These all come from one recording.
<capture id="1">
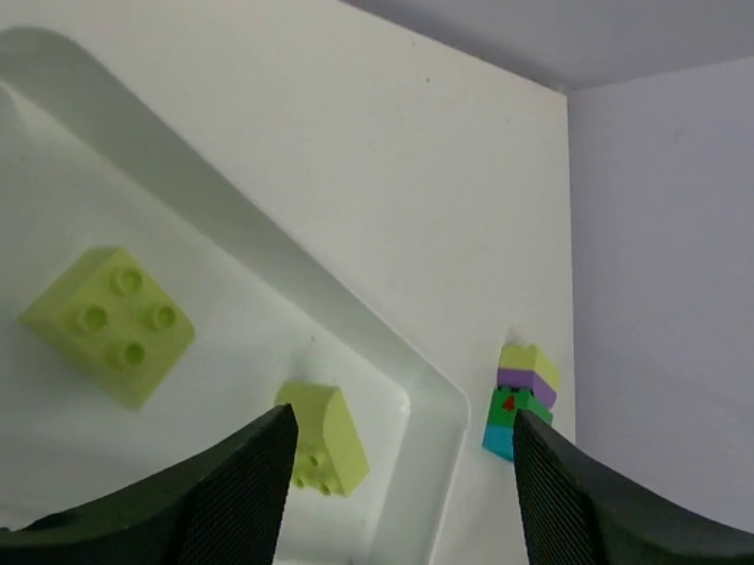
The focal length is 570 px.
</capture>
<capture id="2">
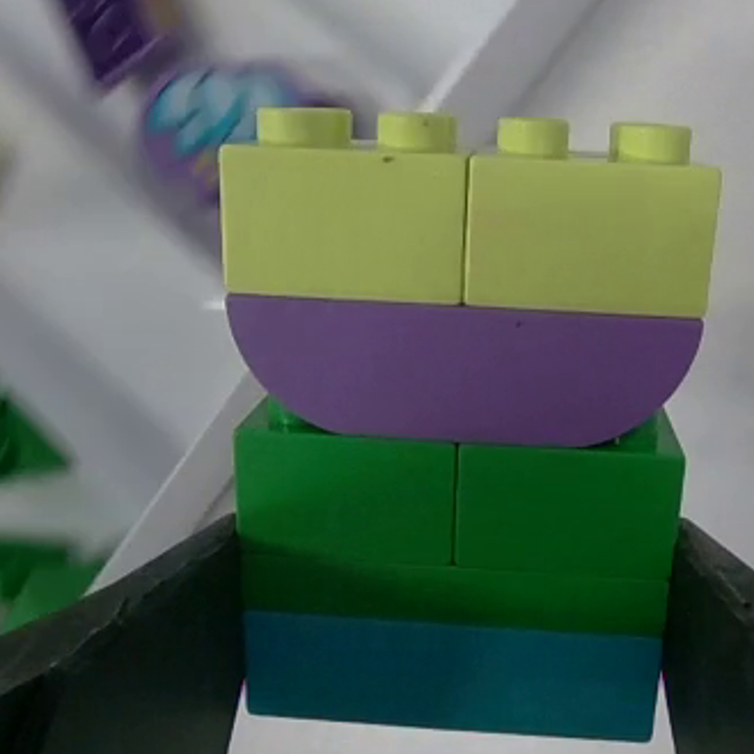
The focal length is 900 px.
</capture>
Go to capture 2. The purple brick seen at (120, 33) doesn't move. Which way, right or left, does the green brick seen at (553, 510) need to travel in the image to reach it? left
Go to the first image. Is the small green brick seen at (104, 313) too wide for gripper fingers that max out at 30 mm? yep
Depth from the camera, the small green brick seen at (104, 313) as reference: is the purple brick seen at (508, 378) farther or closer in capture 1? farther
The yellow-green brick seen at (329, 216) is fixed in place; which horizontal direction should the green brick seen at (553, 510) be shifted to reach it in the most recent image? left
